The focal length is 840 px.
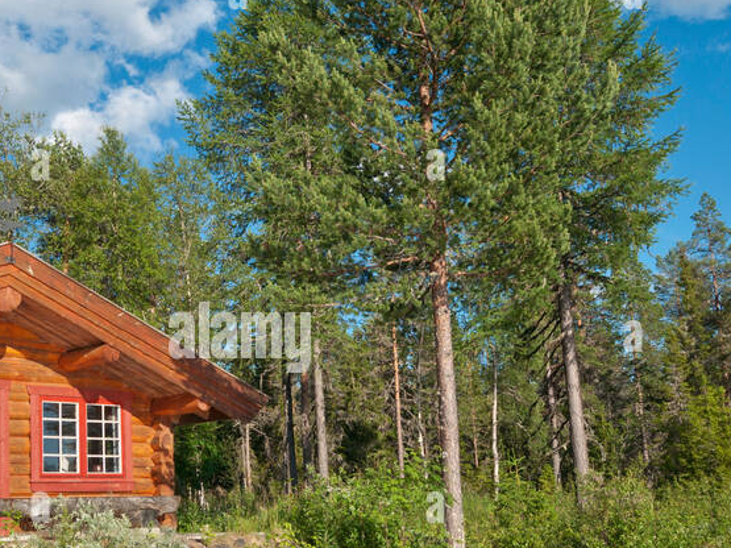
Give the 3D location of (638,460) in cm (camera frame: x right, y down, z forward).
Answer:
(1381, 977, 4478)

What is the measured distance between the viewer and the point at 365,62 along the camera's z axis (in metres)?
18.6

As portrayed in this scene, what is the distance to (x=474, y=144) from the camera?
18.1 m

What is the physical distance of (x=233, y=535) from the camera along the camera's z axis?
16.1 m

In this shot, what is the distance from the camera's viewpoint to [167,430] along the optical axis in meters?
18.2

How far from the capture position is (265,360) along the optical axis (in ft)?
108

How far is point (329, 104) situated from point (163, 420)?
7.67 metres

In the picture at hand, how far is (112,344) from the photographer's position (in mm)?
16239

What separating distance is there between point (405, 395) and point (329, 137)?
2748cm

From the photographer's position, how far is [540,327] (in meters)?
28.0

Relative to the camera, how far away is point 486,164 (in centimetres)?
1782

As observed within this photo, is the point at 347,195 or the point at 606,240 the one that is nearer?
the point at 347,195

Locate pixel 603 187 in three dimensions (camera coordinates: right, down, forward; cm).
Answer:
(672, -234, 2631)

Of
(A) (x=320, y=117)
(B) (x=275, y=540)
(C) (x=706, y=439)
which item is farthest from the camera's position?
(C) (x=706, y=439)

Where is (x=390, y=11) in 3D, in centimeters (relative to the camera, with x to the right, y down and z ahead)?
(38, -544, 1899)

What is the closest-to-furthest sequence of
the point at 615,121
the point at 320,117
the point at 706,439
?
the point at 320,117 → the point at 615,121 → the point at 706,439

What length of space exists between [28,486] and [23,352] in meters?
2.70

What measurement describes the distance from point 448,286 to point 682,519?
982 centimetres

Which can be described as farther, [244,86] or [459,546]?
[244,86]

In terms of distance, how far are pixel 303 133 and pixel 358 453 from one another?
25589mm

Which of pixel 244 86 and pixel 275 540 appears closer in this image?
pixel 275 540

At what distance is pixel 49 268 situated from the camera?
51.3ft

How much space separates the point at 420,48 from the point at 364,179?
3.13 metres
